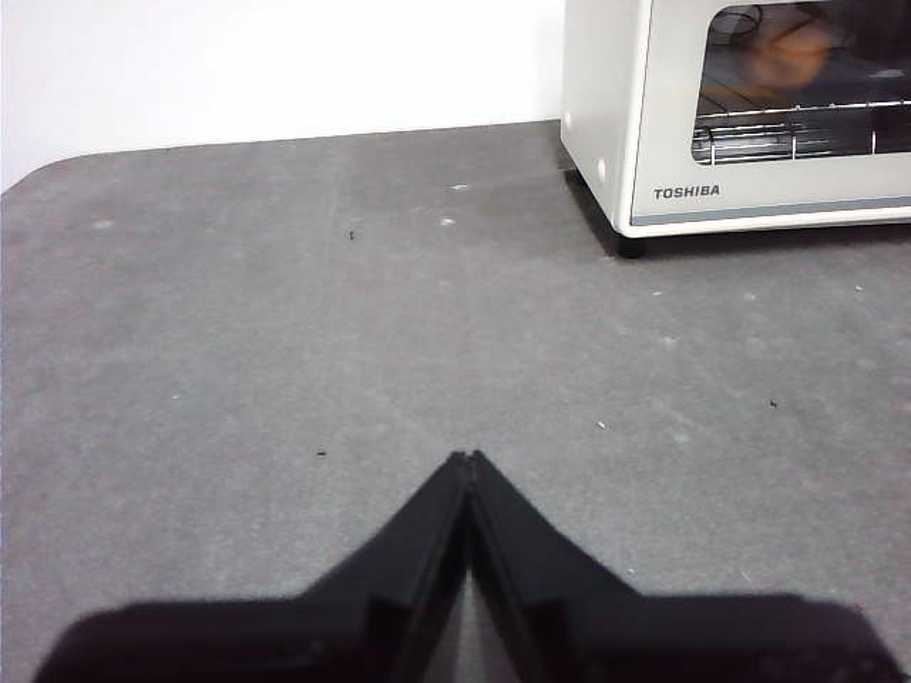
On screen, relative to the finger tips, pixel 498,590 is lower.
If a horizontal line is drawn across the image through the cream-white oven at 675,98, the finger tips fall below it.
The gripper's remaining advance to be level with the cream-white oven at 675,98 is 28.9 cm.
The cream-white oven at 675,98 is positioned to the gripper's right.
